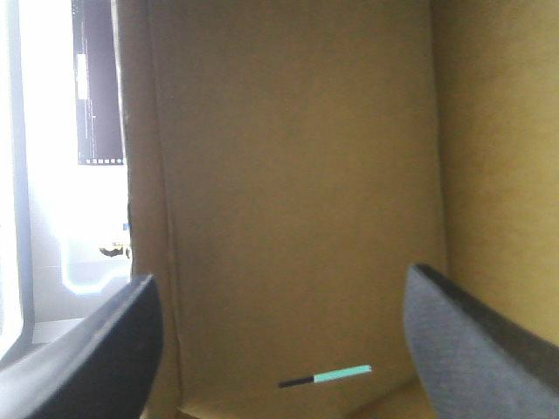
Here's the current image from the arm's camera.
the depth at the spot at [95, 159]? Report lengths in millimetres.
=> 5354 millimetres
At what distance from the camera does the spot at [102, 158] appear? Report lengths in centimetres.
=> 538.2 centimetres
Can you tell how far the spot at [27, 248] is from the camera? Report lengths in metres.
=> 4.972 metres
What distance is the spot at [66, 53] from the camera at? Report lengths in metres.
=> 5.141 metres
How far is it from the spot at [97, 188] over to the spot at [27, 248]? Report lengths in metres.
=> 0.994 metres
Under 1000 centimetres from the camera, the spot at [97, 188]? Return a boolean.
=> True
